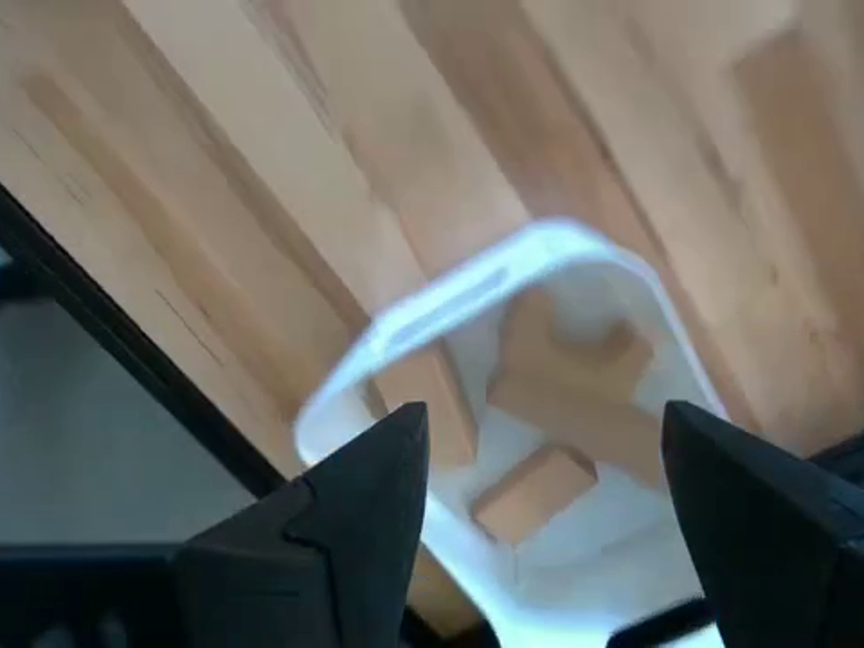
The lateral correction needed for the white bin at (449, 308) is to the left.
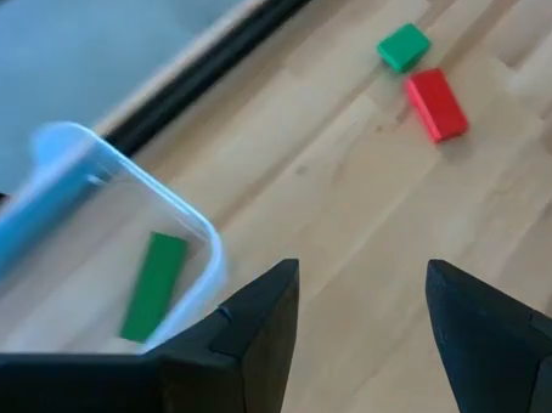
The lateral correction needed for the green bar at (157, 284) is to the left.
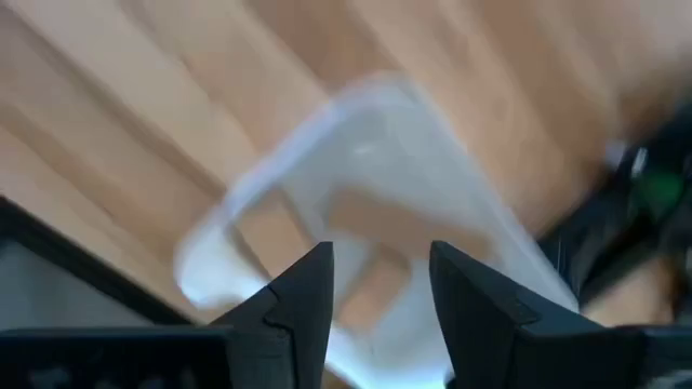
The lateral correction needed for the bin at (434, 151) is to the right.
